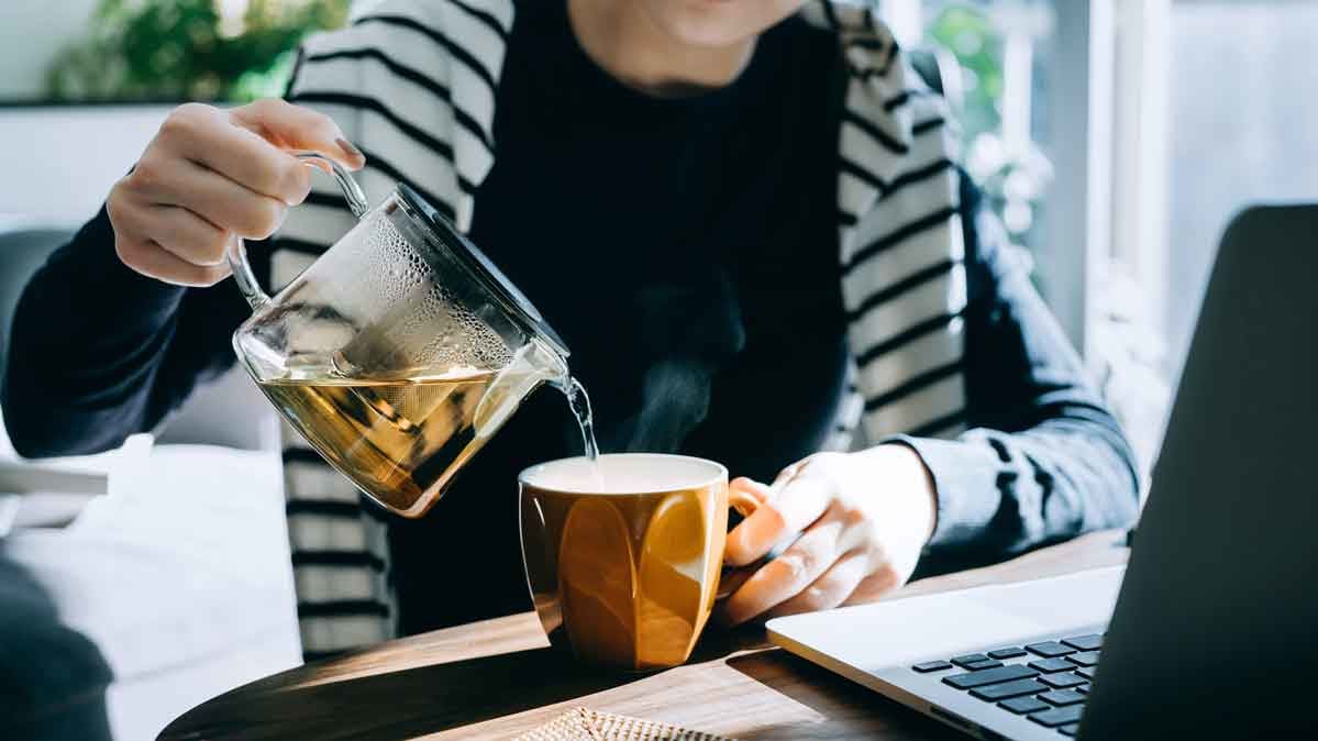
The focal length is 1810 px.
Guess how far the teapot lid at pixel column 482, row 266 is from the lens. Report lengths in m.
0.798 m
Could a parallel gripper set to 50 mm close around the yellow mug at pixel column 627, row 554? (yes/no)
No
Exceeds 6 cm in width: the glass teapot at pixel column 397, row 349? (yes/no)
Yes
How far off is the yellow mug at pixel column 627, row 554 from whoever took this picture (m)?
0.824 m
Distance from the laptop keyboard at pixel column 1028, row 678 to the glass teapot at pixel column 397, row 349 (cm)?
31.5 cm
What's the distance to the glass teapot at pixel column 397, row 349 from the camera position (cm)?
81.7 cm
